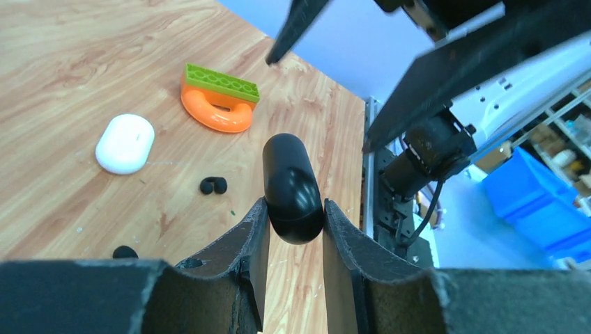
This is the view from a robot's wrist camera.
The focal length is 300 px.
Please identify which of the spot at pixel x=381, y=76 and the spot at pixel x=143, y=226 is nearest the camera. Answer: the spot at pixel x=143, y=226
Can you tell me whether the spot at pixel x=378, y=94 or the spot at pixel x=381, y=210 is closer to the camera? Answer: the spot at pixel x=381, y=210
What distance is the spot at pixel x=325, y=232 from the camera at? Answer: about 11.9 cm
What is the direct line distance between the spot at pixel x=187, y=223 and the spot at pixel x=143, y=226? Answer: about 3.5 cm
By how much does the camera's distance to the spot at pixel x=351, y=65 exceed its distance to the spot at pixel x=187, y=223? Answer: about 42.4 cm
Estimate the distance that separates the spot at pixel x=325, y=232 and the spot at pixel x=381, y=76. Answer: about 65.7 cm
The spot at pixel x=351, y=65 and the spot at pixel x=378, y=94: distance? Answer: about 10.2 cm
